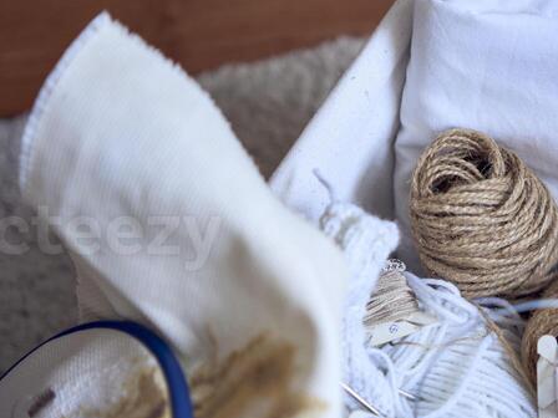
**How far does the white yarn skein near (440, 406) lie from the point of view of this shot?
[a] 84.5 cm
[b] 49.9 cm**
b

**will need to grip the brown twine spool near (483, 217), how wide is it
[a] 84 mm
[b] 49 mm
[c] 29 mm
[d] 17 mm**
b

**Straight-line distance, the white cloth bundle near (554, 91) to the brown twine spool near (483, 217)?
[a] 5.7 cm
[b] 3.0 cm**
a

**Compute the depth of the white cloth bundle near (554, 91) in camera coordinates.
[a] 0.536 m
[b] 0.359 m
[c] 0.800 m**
a

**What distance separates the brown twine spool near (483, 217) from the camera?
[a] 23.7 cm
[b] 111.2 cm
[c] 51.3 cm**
c

